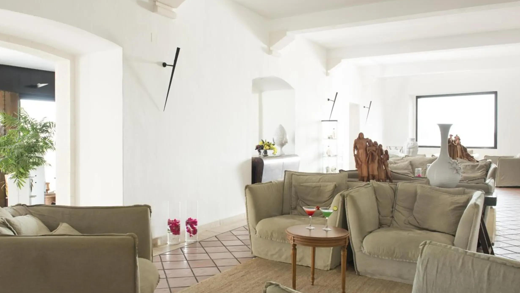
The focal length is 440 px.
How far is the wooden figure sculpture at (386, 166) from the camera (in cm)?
498.8
